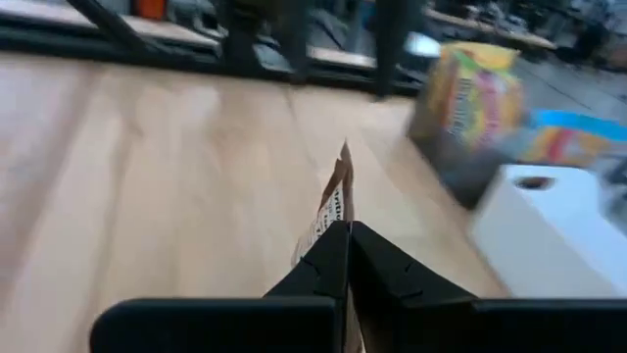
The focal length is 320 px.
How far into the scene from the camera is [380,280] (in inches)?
2.66

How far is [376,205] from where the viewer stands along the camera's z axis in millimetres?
341

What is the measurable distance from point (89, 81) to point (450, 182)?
45.6 cm

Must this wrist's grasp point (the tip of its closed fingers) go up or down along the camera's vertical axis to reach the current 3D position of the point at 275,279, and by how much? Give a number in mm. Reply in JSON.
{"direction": "down", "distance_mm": 59}

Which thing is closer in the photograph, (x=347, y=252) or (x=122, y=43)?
(x=347, y=252)

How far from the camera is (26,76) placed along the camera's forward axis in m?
0.351

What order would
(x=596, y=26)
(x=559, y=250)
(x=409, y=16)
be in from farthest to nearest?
(x=596, y=26) → (x=559, y=250) → (x=409, y=16)

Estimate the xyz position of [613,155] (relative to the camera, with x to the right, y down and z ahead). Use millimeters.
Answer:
(320, -25, 337)

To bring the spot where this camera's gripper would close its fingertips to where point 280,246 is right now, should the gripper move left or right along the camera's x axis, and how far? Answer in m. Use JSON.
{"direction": "left", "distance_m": 0.040}

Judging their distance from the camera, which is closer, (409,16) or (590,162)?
(409,16)

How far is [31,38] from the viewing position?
38.1cm

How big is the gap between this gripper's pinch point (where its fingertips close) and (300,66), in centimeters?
7.1

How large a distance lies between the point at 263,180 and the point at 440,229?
194 millimetres

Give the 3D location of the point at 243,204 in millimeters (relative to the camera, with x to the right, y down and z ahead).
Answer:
(-67, 24, 293)

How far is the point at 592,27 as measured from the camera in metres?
4.888

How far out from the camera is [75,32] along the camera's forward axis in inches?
16.20

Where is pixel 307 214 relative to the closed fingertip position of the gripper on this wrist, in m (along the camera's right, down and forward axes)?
(-0.018, 0.016, 0.195)

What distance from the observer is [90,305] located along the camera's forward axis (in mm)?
197

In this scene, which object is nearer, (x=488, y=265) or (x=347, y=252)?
(x=347, y=252)

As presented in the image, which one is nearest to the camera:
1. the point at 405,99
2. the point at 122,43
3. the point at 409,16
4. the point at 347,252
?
the point at 347,252

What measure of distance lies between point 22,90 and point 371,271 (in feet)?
1.408

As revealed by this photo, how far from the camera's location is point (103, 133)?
1.032 feet

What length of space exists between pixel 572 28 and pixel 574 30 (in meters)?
0.044

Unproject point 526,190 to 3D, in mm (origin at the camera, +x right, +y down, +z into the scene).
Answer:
(231, 13, 344)

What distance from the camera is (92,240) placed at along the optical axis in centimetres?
22.9

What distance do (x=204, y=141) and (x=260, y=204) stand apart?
0.106m

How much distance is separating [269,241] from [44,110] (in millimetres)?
271
